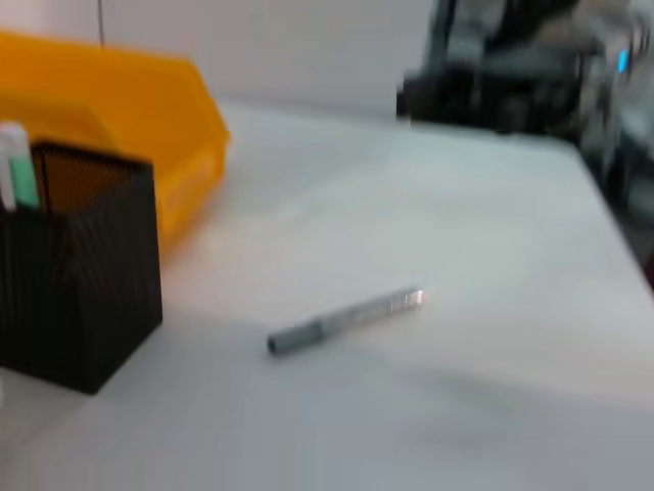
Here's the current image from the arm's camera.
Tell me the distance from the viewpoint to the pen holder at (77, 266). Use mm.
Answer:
285 millimeters
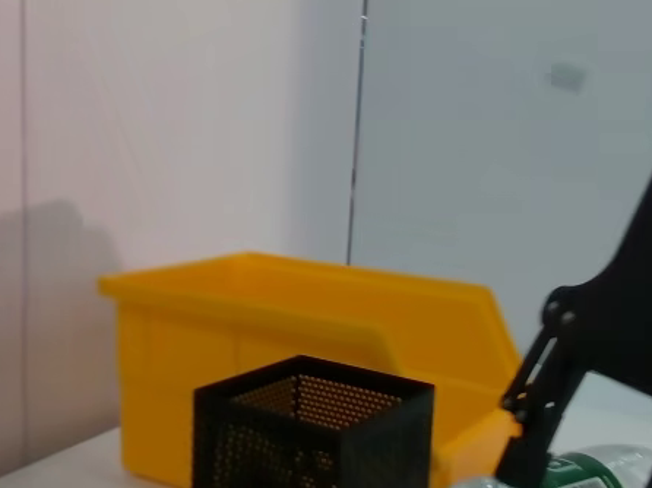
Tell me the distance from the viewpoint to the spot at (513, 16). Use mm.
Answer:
785 millimeters
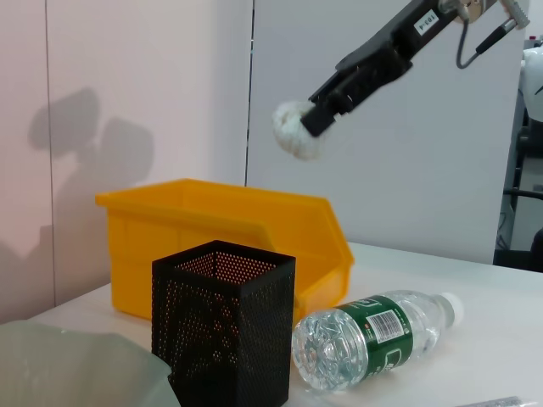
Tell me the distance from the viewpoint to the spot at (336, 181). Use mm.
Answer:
817 millimeters
